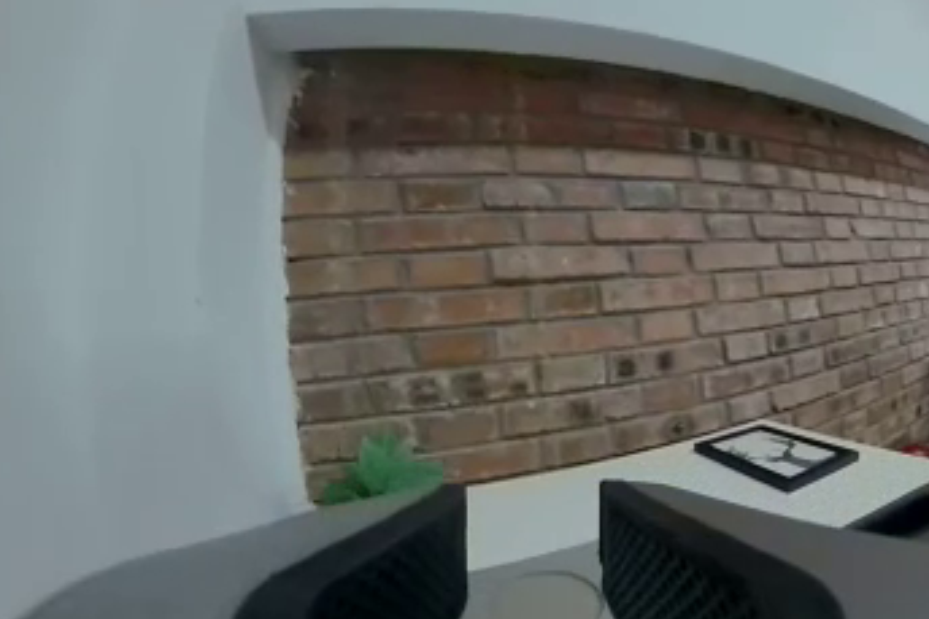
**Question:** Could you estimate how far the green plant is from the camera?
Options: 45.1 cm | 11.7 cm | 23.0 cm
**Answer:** 45.1 cm

